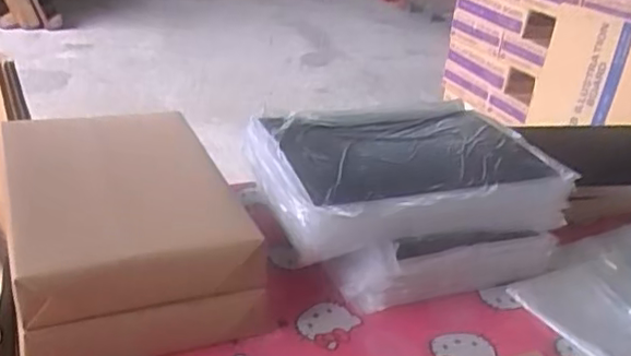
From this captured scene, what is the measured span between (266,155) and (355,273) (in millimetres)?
236

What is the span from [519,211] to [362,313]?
27.9 centimetres

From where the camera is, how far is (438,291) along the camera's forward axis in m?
0.90

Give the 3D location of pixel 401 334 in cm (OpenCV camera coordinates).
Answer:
(10.7, 19.6, 83.7)

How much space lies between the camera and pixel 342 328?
2.768 feet

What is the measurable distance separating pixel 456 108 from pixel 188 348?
690 millimetres

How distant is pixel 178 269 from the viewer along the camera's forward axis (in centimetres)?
70.6

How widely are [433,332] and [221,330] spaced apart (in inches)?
10.47

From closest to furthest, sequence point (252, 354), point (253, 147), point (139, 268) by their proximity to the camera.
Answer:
point (139, 268) → point (252, 354) → point (253, 147)

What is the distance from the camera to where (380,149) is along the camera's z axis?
103.8cm

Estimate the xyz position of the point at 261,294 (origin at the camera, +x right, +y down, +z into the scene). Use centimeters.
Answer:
(-6.3, 13.6, 78.3)

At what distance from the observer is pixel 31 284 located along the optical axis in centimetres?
65.8

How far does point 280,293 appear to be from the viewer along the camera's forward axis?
854 mm

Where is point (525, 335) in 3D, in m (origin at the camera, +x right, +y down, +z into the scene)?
(0.268, 0.201, 0.855)

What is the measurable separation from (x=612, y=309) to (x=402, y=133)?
15.77 inches

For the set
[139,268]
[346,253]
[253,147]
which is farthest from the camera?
[253,147]

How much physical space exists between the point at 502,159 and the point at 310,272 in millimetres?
380

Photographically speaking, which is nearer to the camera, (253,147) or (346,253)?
(346,253)

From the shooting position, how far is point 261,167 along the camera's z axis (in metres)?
0.98

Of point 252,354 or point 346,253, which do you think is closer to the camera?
point 252,354

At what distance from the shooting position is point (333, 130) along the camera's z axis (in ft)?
3.52

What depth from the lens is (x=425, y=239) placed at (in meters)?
0.92

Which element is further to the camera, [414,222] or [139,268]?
[414,222]
